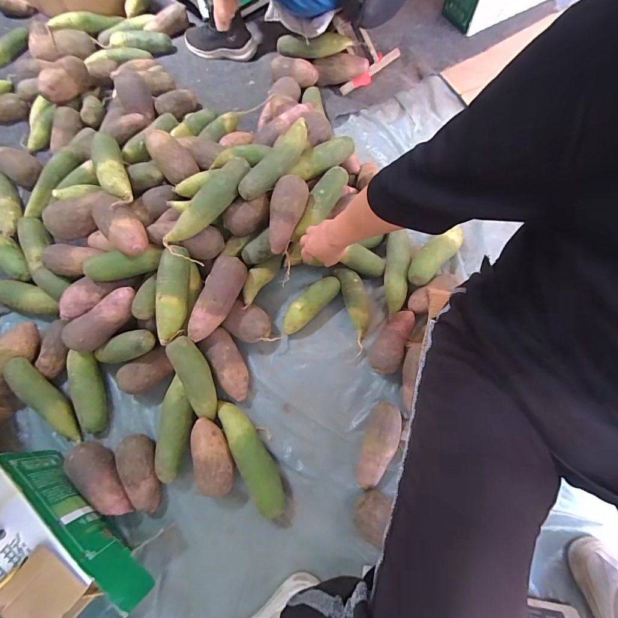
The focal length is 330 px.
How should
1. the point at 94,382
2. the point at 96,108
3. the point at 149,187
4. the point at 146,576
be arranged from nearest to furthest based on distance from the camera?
the point at 146,576
the point at 94,382
the point at 149,187
the point at 96,108

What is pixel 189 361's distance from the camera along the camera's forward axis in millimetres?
622

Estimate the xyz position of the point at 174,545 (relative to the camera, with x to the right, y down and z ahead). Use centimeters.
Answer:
(-24.7, 43.5, 61.2)

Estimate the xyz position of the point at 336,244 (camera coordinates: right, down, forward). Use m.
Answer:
(0.044, -0.101, 0.520)

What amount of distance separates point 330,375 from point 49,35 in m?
1.33

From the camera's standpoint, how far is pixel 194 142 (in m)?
0.74

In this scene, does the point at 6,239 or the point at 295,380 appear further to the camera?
the point at 6,239

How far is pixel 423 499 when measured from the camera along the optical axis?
31.2 cm

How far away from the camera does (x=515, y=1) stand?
1.03 meters

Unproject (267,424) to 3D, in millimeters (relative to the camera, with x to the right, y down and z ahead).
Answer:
(-83, 233, 670)

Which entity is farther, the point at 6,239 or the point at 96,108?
the point at 96,108

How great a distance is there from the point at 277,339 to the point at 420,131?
2.354 feet

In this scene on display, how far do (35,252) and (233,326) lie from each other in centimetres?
51.4

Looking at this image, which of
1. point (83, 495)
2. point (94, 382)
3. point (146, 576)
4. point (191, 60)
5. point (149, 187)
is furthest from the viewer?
point (191, 60)

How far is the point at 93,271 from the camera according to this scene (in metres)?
0.66

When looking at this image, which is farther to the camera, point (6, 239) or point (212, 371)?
point (6, 239)

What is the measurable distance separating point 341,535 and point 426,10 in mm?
1537

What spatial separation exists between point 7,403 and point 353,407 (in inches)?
28.86

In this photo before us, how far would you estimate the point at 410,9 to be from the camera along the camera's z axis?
1.10 m

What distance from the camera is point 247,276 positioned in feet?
2.26

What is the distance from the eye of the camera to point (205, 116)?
85.6cm

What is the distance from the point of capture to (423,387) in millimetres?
362

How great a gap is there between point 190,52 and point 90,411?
1.13m
